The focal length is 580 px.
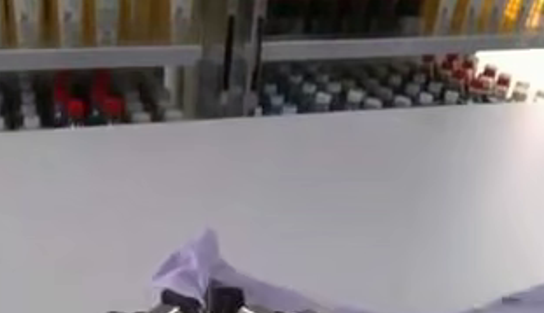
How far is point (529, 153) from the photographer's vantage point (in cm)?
67.6

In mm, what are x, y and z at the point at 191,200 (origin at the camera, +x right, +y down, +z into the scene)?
(-69, 37, 486)

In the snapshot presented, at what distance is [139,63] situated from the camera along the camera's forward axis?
109.4 centimetres

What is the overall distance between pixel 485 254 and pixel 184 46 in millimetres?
774

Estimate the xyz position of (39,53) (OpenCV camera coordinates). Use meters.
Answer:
(-0.425, -0.189, 0.996)

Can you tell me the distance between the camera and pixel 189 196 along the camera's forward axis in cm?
49.1

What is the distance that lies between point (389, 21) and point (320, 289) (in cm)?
102.1

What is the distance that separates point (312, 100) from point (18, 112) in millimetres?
643

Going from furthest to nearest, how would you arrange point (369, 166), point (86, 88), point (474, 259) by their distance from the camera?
point (86, 88), point (369, 166), point (474, 259)

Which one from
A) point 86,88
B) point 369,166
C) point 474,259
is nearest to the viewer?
point 474,259

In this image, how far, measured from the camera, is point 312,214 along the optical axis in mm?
496

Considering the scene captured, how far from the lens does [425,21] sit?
54.61 inches

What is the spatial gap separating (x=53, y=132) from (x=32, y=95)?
659mm

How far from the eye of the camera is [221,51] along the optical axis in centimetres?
107.0

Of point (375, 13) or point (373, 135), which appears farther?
point (375, 13)

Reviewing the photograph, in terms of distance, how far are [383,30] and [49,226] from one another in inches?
41.73

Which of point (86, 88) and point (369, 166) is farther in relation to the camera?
point (86, 88)

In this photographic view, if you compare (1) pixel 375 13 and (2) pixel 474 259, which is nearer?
(2) pixel 474 259

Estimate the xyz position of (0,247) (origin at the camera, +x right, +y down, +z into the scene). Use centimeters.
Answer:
(-19.5, 6.6, 38.9)

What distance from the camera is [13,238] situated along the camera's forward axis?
1.310 ft

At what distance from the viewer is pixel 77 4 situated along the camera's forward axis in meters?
1.01

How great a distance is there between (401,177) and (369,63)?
42.99 inches

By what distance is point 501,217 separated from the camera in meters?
0.54
